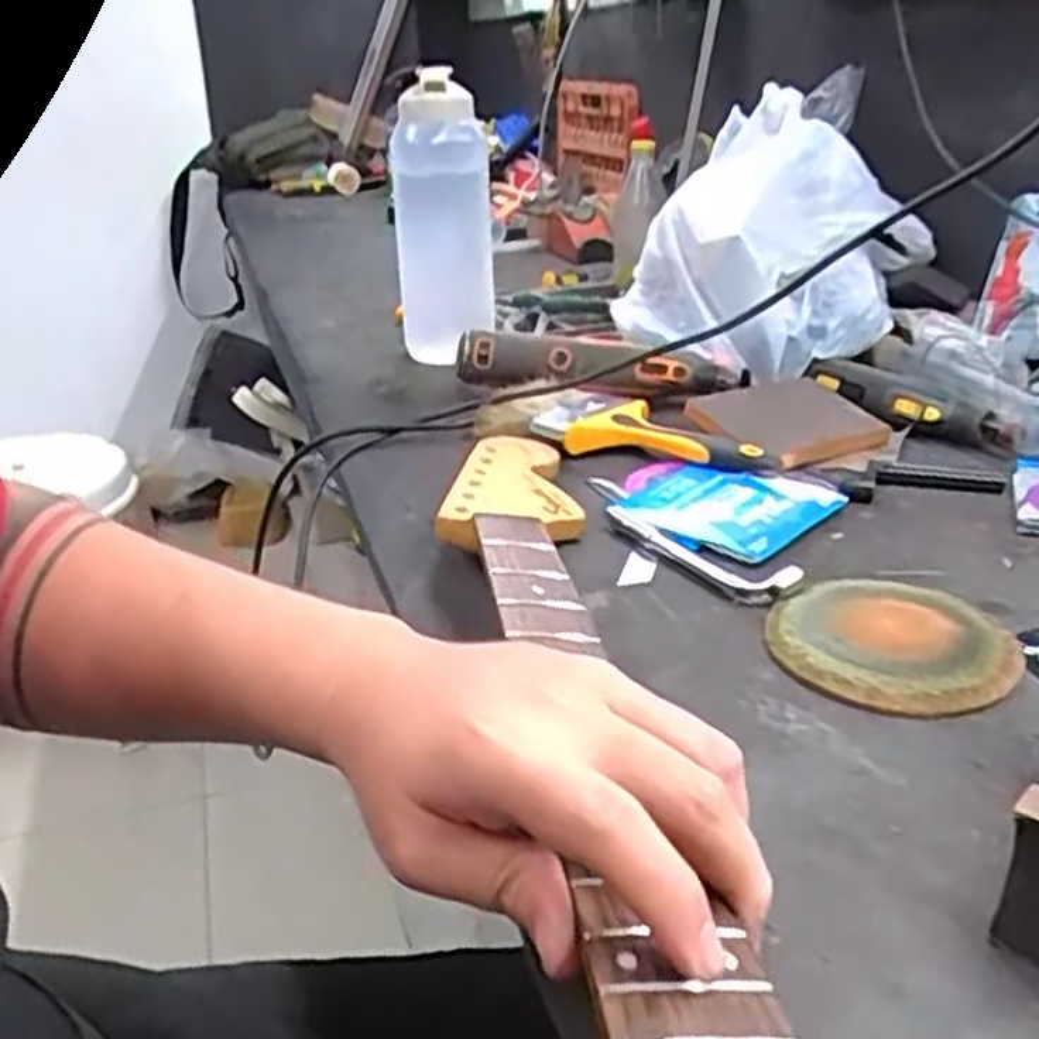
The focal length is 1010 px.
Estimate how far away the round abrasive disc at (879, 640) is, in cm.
50.9
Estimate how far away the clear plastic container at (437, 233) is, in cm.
95.3
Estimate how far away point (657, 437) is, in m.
0.739
